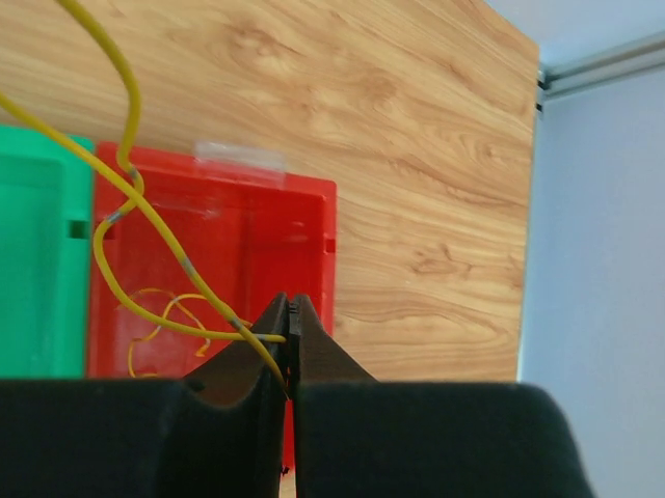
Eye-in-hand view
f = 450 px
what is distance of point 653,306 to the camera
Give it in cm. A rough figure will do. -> About 48cm
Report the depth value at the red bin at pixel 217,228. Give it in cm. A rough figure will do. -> About 28cm
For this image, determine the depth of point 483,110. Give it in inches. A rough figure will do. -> About 18in
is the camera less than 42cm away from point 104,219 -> Yes
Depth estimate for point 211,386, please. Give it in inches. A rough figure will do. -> About 3in
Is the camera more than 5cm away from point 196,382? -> Yes
